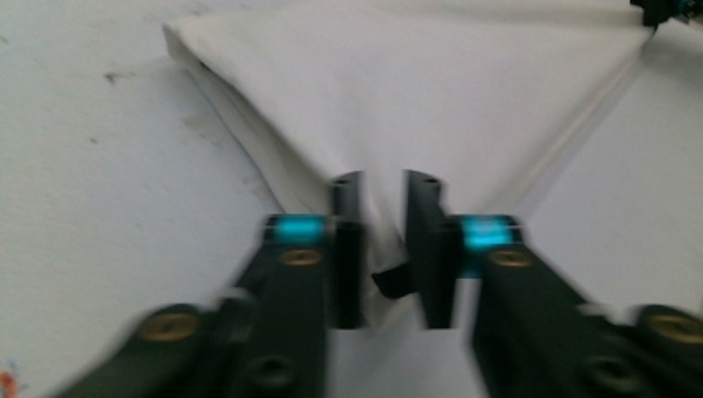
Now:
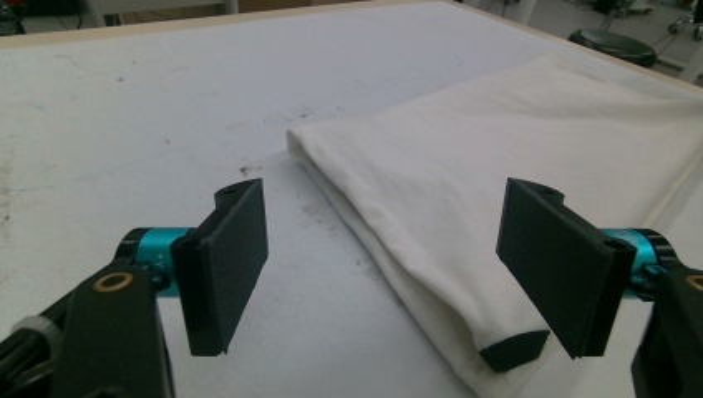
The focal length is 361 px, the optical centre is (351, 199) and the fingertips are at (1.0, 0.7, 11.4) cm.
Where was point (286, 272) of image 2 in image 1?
[154, 195]
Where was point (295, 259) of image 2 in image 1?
[168, 179]
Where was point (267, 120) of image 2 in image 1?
[148, 17]
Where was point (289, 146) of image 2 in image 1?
[169, 46]
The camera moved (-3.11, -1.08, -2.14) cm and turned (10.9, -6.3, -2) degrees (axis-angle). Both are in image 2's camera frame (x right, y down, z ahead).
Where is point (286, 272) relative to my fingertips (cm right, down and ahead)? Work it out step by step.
Match in image 1: (154, 195)
Lens distortion: small
Corrected for the turn = (154, 195) rotated by (-10.9, 6.3, 2) degrees = (200, 257)
Shift in x = 200 - 286 = -86 px
Pixels from centre = 200 - 351 = -151 px
Depth = (focal length * move right - pixels from centre * move ahead) / shift = (361 * (-3.11) - (-151) * (-2.14)) / (-86) = (-1122.71 - 323.14) / (-86) = -1445.85 / (-86) = 16.8 cm
Right of the camera = (x - centre x) * depth / focal length = (286 - 351) * 16.8 / 361 = -3.0 cm
Down from the camera = (y - centre y) * depth / focal length = (272 - 199) * 16.8 / 361 = 3.4 cm
Offset = (right, down, depth) - fingertips = (-3.0, 3.4, 16.8) - (1.0, 0.7, 11.4) = (-4.0, 2.7, 5.4) cm
Between the fingers? no
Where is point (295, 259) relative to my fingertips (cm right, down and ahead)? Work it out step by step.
Match in image 1: (168, 179)
Lens distortion: small
Corrected for the turn = (168, 179) rotated by (-10.9, 6.3, 2) degrees = (214, 242)
Shift in x = 214 - 295 = -81 px
Pixels from centre = 214 - 351 = -137 px
Depth = (focal length * move right - pixels from centre * move ahead) / shift = (361 * (-3.11) - (-137) * (-2.14)) / (-81) = (-1122.71 - 293.18) / (-81) = -1415.89 / (-81) = 17.5 cm
Right of the camera = (x - centre x) * depth / focal length = (295 - 351) * 17.5 / 361 = -2.7 cm
Down from the camera = (y - centre y) * depth / focal length = (259 - 199) * 17.5 / 361 = 2.9 cm
Offset = (right, down, depth) - fingertips = (-2.7, 2.9, 17.5) - (1.0, 0.7, 11.4) = (-3.7, 2.2, 6.1) cm
Between the fingers? no
